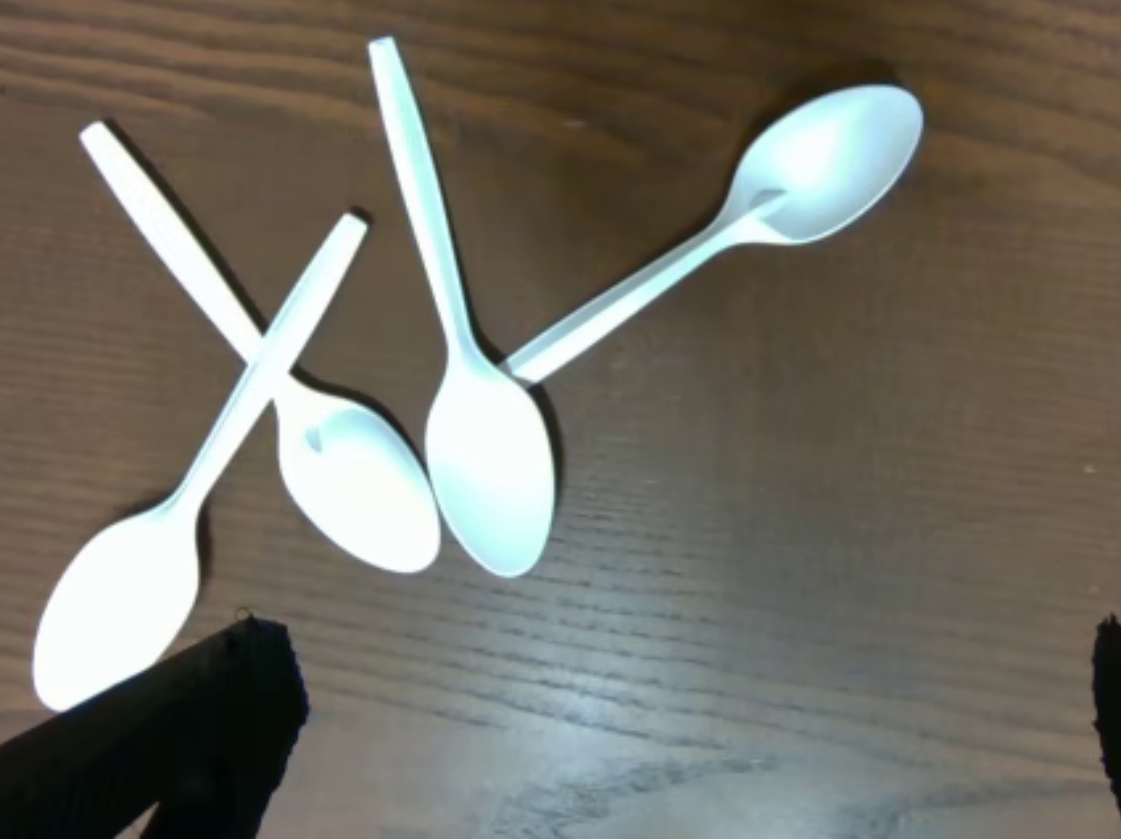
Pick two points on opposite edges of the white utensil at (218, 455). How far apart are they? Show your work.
Physical span: about 16.9 cm
Edges: (50, 707), (361, 242)
Span in the image = sqrt((361 - 50)^2 + (707 - 242)^2) = 559 px
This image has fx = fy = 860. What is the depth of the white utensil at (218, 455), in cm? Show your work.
Distance from the camera = focal length * physical span / span in the image = 860 * 16.9 / 559 = 26.0 cm
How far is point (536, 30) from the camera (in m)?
0.265
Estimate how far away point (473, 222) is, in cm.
26.5
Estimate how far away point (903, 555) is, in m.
0.268
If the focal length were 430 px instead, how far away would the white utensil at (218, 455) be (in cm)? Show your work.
Distance from the camera = focal length * physical span / span in the image = 430 * 16.9 / 559 = 13.0 cm
